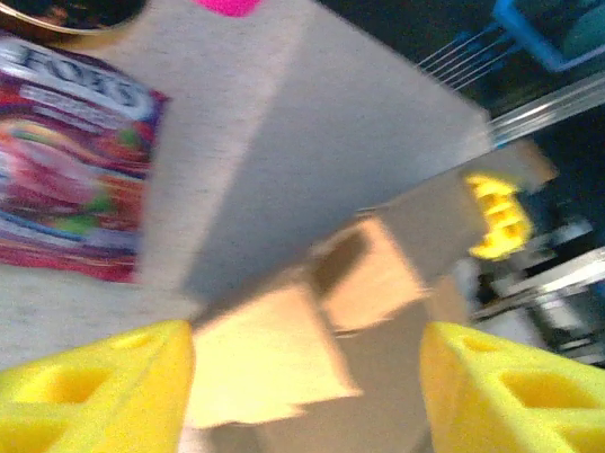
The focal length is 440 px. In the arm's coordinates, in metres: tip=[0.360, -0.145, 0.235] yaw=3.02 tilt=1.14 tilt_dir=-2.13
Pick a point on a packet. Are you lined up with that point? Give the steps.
Packet: pixel (50, 131)
Where the gripper would land if lowered straight down: (30, 385)
Gap right in the image: about -0.036 m (measured parallel to the ground, though from here the point appears right of the landing spot)
Gap up in the image: about 0.132 m
Image right, in the arm's axes = (cos(yaw), sin(yaw)) = (cos(3.02), sin(3.02)) = (-0.993, 0.121)
Image up, in the arm's axes = (-sin(yaw), cos(yaw)) = (-0.121, -0.993)
Move = gap right * image right + gap up * image up = -0.036 * (-0.993, 0.121) + 0.132 * (-0.121, -0.993) = (0.020, -0.135) m
New position = tip + move = (0.360, -0.145) + (0.020, -0.135) = (0.380, -0.280) m
Length of the move = sqrt(0.020^2 + (-0.135)^2) = 0.136 m
Lined up (within 0.02 m)? 0.136 >= 0.02, so no
